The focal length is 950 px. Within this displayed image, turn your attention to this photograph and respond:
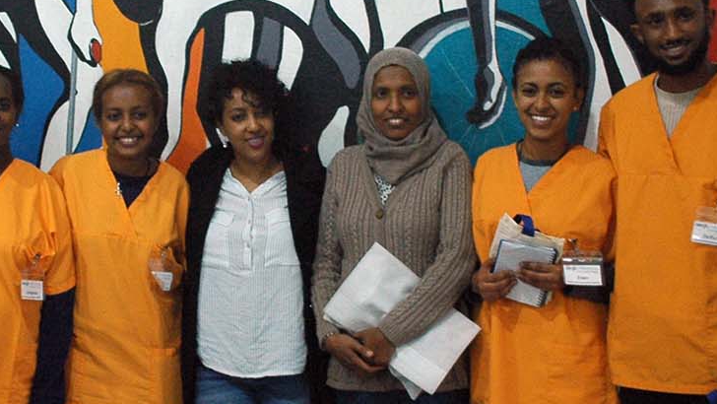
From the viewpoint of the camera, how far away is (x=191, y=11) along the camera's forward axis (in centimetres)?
323

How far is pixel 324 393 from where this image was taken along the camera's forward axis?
2.79m

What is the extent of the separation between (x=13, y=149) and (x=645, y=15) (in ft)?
7.03

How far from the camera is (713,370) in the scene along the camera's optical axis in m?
2.40

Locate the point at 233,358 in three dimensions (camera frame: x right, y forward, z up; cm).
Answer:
(-37, 273, -46)

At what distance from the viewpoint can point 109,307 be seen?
9.00 ft

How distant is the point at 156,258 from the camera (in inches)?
108

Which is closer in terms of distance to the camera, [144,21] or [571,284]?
[571,284]

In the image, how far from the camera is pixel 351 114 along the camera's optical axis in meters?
3.19

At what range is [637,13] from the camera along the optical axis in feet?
8.51

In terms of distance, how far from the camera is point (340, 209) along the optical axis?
8.95ft

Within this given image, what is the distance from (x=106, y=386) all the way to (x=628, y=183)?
1.57 metres

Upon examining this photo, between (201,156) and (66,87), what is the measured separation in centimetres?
70

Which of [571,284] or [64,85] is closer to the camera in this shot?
[571,284]

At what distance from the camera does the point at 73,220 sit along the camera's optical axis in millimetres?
2798

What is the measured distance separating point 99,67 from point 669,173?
1.91 meters

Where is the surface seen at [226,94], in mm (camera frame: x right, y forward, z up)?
(-402, 2839, 324)

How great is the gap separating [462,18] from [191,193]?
3.45 feet

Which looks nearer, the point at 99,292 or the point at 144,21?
the point at 99,292

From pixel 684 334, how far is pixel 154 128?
5.24 feet

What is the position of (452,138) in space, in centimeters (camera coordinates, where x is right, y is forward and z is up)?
(30, 316, 21)
